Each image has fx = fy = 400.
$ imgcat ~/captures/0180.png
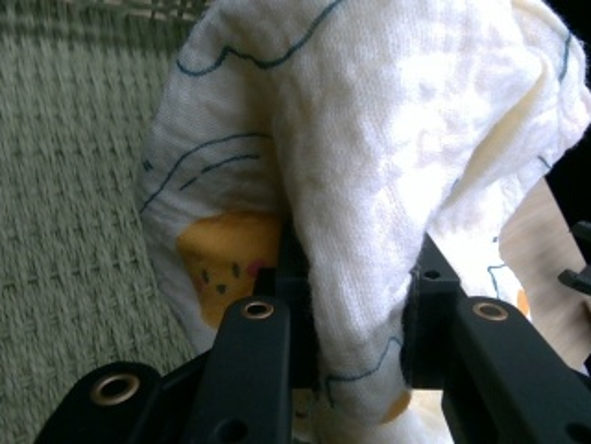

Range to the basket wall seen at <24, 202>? Approximately 23.1cm.
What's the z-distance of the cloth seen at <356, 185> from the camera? Approximately 7.0cm.
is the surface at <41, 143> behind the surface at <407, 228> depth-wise Yes.
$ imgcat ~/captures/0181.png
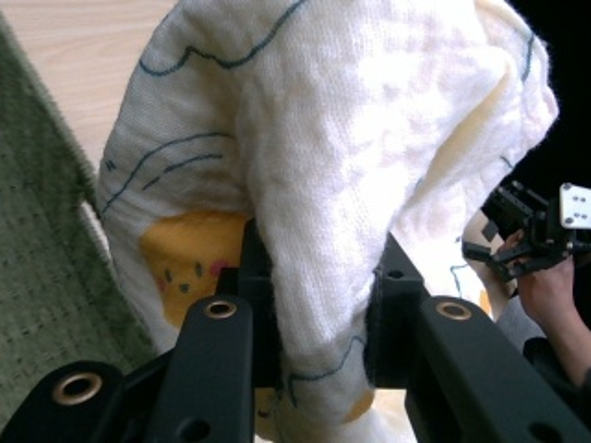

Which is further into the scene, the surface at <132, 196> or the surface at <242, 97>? The surface at <132, 196>.
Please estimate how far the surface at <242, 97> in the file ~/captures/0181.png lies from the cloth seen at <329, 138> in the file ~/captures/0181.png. Approximately 2.0cm.
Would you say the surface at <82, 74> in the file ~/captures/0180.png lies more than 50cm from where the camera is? No.
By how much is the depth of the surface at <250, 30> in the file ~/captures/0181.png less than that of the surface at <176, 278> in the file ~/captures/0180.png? 4.0cm.
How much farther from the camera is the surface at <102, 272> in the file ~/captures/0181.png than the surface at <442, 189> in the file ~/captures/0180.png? 16.9cm.
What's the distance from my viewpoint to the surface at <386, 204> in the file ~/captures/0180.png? Approximately 7.1cm.
